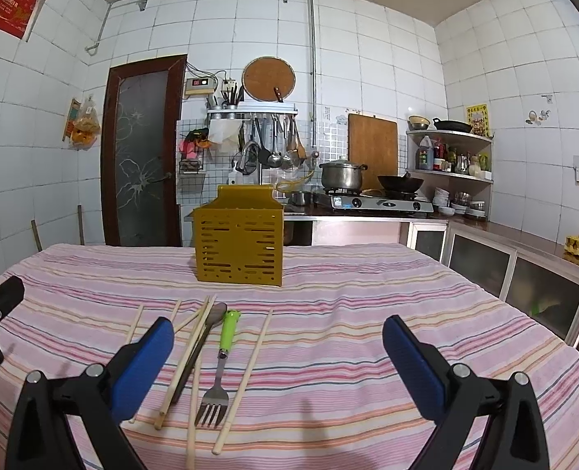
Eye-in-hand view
Comparing the spot at (343, 237) with the spot at (105, 196), the nearer to the camera is the spot at (343, 237).
In the depth comparison of the spot at (257, 260) and the spot at (138, 162), the closer one is the spot at (257, 260).
The camera's distance to the spot at (304, 178) comes out to 1.71 m.
Going straight from the spot at (310, 116) to the spot at (174, 131) covers 0.95 m.
The distance from the spot at (105, 196) to the spot at (257, 260) is 1.76 m.
